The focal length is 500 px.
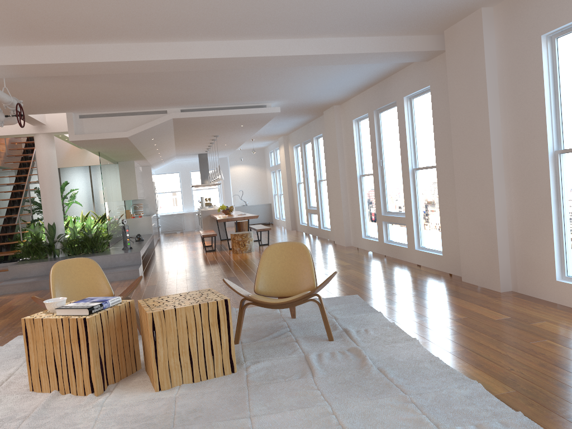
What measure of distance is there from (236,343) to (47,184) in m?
6.31

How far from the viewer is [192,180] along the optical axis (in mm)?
18060

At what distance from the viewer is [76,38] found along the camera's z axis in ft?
15.2

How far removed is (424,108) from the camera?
654 cm

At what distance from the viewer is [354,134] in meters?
8.87

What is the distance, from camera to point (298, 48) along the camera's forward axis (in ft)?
17.3

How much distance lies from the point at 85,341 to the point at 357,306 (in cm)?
261

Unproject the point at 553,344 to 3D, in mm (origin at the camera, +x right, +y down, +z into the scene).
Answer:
(1825, 891, 3382)

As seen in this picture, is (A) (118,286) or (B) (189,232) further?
(B) (189,232)

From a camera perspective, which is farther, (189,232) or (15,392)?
(189,232)

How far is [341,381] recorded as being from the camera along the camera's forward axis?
3.08 m

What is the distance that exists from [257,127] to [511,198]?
248 inches

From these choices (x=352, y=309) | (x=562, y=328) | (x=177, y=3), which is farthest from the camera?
(x=352, y=309)

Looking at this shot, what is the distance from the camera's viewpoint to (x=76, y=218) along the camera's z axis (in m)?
11.9

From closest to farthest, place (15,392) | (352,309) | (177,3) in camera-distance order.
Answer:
(15,392) → (177,3) → (352,309)

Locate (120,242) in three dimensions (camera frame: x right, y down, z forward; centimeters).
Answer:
(-361, 61, 1079)

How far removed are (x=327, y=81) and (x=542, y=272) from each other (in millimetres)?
4013

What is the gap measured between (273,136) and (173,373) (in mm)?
11105

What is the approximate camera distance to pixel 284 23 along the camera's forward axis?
4750 mm

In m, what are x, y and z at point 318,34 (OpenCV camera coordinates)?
(0.34, -1.89, 5.20)

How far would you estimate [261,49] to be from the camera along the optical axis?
520cm

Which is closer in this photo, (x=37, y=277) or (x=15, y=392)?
(x=15, y=392)

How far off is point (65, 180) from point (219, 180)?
4662 mm
